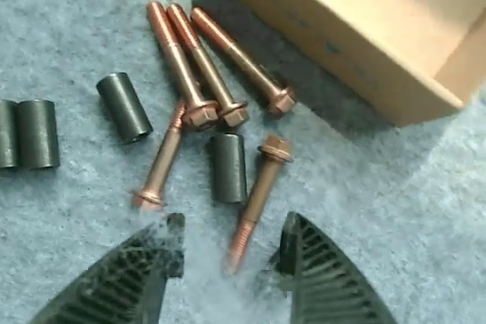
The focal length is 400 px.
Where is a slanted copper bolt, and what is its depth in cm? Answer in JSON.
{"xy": [282, 98], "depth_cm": 20.7}
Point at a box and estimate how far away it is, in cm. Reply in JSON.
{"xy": [386, 11], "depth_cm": 22.9}
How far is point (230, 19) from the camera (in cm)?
22.6
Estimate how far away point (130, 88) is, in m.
0.208
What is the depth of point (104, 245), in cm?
21.3
